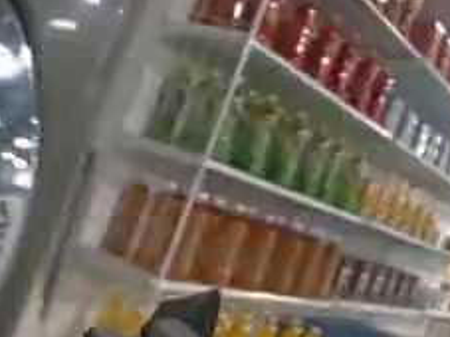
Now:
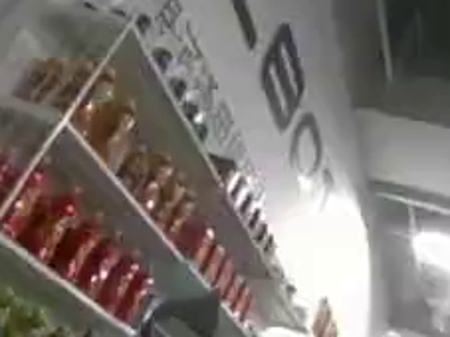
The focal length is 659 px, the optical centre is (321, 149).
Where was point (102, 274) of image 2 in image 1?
[347, 77]
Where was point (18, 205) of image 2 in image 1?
[269, 15]
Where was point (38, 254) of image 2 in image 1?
[293, 62]
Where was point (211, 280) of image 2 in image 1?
[446, 75]
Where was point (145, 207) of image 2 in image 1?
[378, 6]
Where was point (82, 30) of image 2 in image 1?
out of view
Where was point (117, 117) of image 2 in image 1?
out of view
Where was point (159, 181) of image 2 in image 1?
out of view
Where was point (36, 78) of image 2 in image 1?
out of view
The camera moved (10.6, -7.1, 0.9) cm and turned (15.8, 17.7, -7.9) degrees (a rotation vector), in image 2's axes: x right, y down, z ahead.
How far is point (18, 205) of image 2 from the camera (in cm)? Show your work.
In image 1: (269, 15)
Lens distortion: small
Corrected for the turn = (269, 15) rotated by (-15.8, -17.7, 7.9) degrees = (62, 176)
Disparity in x = 62 − 18 = 44 px
Pixels from centre = 62 − 321 = -259 px
Depth = (focal length × move right − pixels from centre × move ahead) / disparity = (659 × 10.6 − (-259) × 0.9) / 44 = (6985.4 − (-233.1)) / 44 = 7218.5 / 44 = 164.1 cm
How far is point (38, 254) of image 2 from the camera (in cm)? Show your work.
In image 1: (293, 62)
Lens distortion: small
Corrected for the turn = (293, 62) rotated by (-15.8, -17.7, 7.9) degrees = (79, 228)
Disparity in x = 79 − 38 = 41 px
Pixels from centre = 79 − 321 = -242 px
Depth = (focal length × move right − pixels from centre × move ahead) / disparity = (659 × 10.6 − (-242) × 0.9) / 41 = (6985.4 − (-217.8)) / 41 = 7203.2 / 41 = 175.7 cm
